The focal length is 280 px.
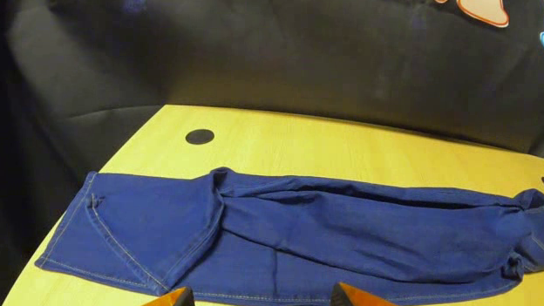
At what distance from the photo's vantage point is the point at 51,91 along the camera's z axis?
20.95 inches

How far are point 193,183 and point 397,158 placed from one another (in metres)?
0.360

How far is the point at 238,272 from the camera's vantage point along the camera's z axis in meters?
0.267

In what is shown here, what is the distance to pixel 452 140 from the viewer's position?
1.770 feet

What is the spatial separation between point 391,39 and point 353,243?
1.306ft

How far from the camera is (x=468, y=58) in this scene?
41.3cm

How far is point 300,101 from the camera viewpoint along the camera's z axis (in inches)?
22.29

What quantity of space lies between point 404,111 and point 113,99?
665mm

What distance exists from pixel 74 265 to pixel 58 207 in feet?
1.908

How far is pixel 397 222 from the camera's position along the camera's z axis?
0.301 m

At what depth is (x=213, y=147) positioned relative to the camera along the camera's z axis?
0.491 m

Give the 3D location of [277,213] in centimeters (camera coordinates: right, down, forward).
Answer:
(0.7, 8.3, 33.4)

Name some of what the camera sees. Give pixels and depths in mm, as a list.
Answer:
- cuffs (92, 231): 299 mm

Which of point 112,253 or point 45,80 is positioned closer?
point 112,253

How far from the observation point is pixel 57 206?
2.142ft

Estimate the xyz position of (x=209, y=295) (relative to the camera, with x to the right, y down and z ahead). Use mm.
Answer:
(-62, 162, 242)

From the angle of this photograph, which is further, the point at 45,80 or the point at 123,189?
the point at 45,80

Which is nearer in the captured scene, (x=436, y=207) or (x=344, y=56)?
(x=436, y=207)
